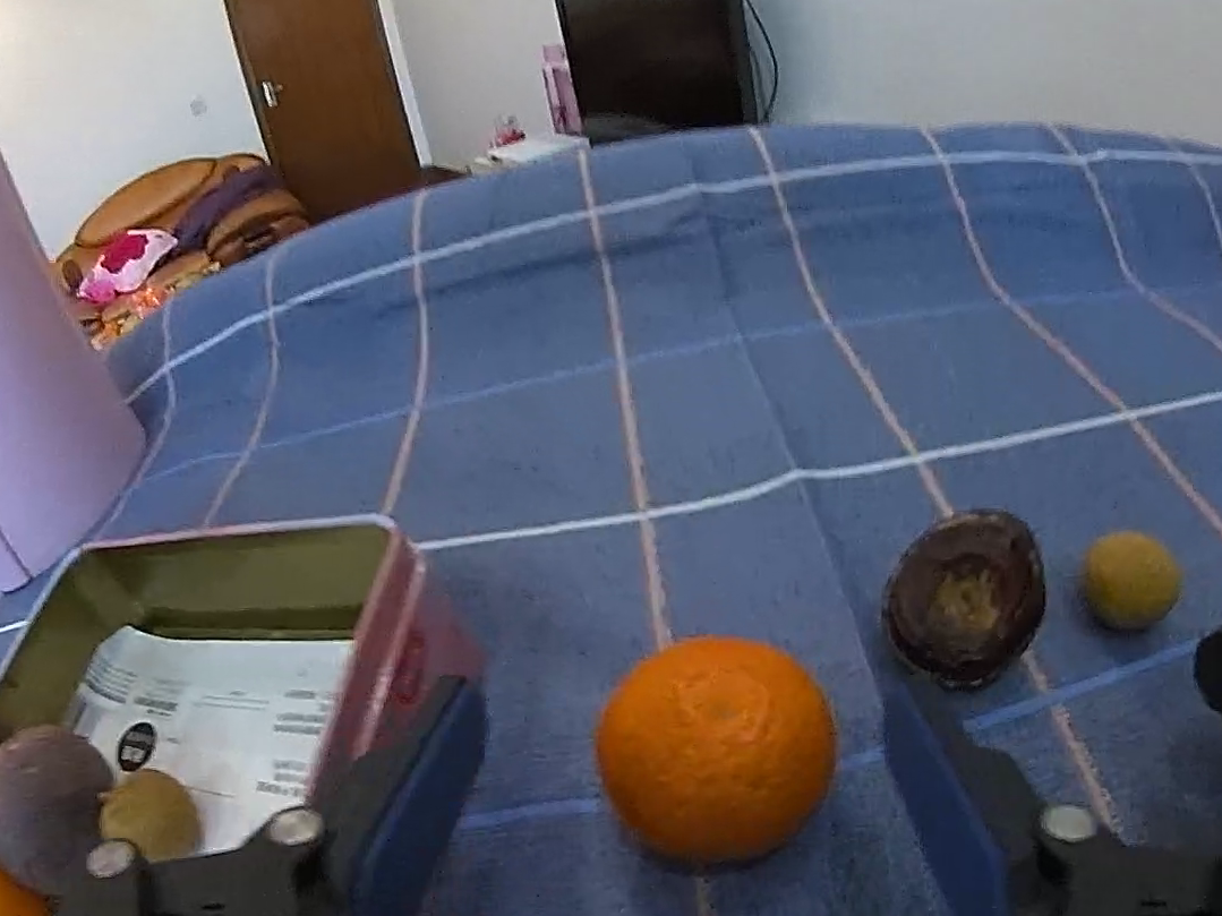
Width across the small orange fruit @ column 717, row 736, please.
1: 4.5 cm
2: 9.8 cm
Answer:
1
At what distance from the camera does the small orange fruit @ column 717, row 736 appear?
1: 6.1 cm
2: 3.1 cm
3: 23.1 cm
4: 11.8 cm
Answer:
4
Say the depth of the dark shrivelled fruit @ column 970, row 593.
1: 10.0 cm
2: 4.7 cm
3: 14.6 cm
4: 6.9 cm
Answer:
3
